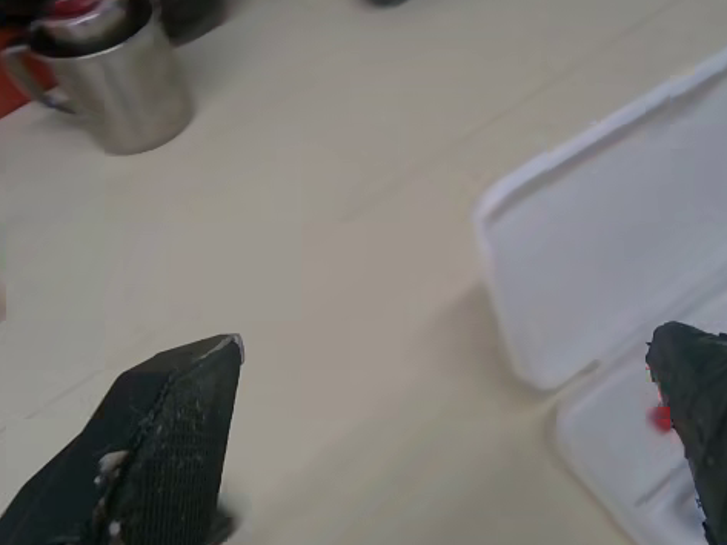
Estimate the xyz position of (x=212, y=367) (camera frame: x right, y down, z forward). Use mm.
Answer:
(-22, 14, 89)

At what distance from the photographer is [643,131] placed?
0.693 feet

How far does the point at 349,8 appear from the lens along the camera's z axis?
1.571 feet

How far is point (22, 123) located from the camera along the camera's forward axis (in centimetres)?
43.6

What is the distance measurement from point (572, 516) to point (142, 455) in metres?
0.20

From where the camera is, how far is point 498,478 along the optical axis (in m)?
0.23

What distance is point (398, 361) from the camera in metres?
0.27

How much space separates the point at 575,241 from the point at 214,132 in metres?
0.27

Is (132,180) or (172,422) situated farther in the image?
(132,180)

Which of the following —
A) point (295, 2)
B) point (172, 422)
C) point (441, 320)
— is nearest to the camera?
point (172, 422)

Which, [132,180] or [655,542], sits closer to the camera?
[655,542]

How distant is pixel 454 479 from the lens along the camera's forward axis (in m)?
0.24

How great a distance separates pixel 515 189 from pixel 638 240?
71 mm

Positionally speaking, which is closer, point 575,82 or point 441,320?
point 441,320

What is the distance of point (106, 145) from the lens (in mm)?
398

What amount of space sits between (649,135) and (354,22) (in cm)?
30.6

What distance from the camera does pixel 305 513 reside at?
238 millimetres

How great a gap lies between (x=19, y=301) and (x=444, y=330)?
22.9 centimetres

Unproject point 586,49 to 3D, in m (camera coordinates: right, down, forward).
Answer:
(0.146, -0.146, 0.396)

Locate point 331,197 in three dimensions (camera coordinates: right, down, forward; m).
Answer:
(-0.018, -0.042, 0.346)

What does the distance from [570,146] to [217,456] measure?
0.16 meters

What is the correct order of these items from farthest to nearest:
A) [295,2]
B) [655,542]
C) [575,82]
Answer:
[295,2]
[575,82]
[655,542]

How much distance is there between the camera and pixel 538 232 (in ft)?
0.68
